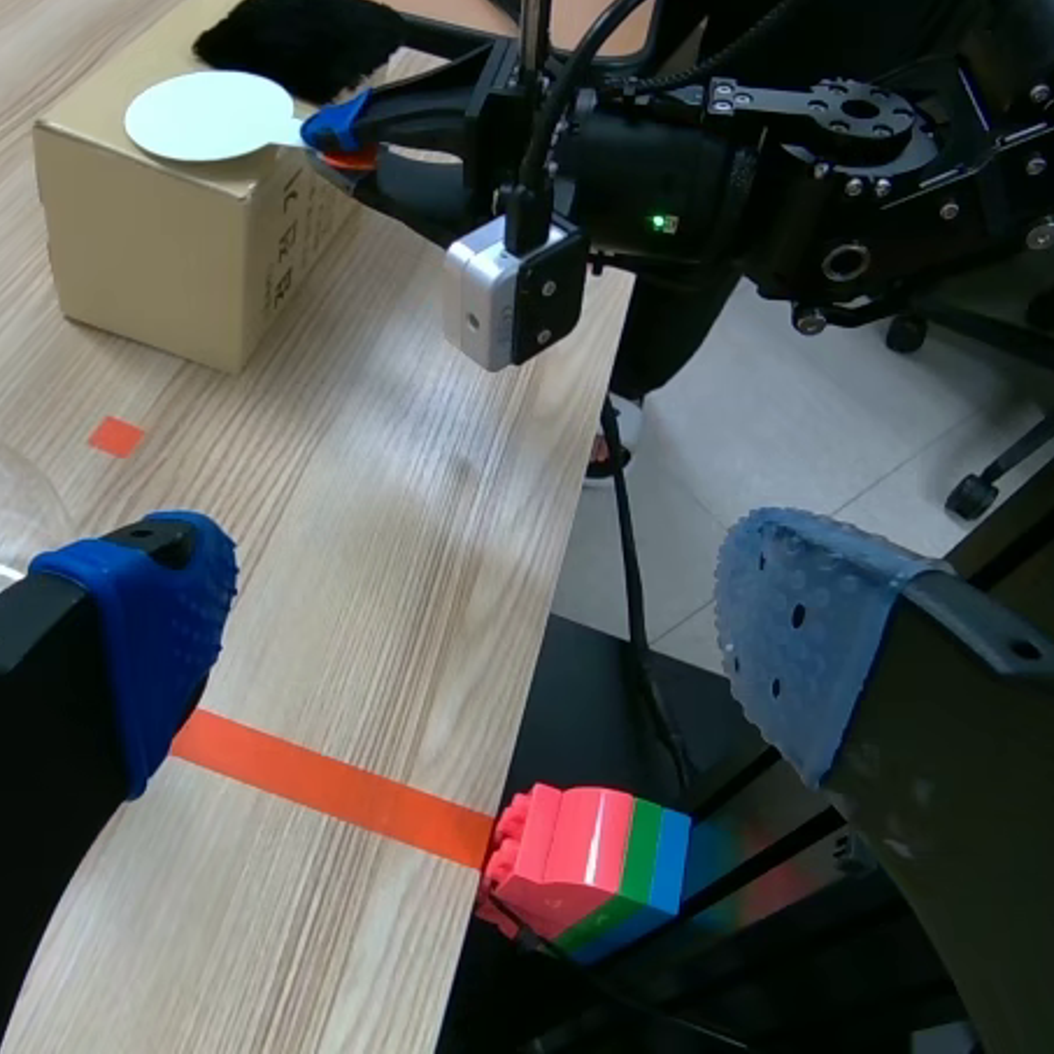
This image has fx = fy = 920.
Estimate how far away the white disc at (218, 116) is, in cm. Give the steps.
Physical span: about 7.0 cm
Opposite edges: (126, 116), (292, 116)
Apparent span = 292 - 126 = 166 px
Distance from the camera = focal length * physical span / apparent span = 920 * 7.0 / 166 = 38.8 cm
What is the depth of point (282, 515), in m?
0.399
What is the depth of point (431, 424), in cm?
44.5
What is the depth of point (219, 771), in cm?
32.7
